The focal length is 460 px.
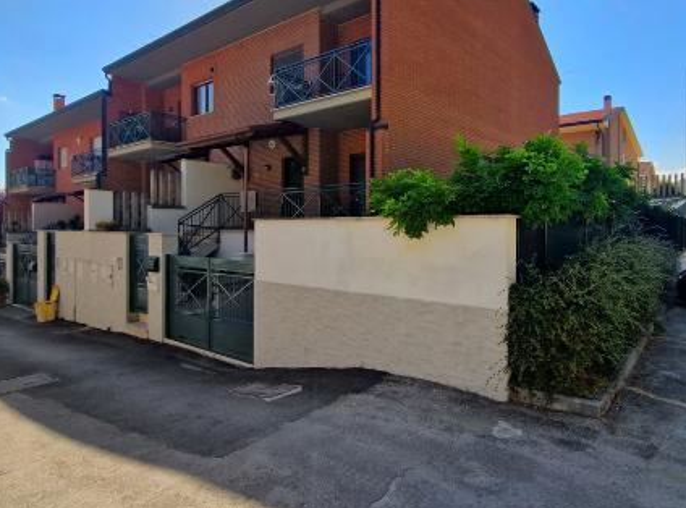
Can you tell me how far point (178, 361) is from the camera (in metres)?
10.5

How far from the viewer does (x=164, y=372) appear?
9.58 meters

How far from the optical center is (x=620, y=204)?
8251 millimetres

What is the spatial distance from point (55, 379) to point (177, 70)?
1309cm

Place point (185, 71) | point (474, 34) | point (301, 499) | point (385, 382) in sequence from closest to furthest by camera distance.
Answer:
1. point (301, 499)
2. point (385, 382)
3. point (474, 34)
4. point (185, 71)

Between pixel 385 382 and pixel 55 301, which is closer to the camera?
pixel 385 382

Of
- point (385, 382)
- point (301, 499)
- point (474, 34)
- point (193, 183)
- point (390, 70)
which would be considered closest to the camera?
point (301, 499)

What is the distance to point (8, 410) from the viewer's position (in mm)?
7817

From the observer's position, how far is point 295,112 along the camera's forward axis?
11385mm

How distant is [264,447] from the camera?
17.0ft

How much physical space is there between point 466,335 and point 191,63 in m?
15.8

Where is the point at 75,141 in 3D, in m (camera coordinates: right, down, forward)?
(-13.39, -5.86, 25.44)

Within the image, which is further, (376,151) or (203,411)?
(376,151)

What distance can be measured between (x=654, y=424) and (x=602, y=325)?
114 centimetres

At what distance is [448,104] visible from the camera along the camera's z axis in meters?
11.4

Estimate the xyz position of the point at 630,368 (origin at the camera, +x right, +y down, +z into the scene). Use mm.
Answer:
(3873, 1531, 5820)

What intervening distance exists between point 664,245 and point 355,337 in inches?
301

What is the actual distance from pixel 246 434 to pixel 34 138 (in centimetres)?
3005

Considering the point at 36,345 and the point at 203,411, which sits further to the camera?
the point at 36,345

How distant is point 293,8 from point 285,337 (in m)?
9.09

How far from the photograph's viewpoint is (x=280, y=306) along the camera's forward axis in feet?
28.4

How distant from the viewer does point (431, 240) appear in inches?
240

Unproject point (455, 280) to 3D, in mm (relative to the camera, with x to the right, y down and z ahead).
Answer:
(1480, 333, 5849)
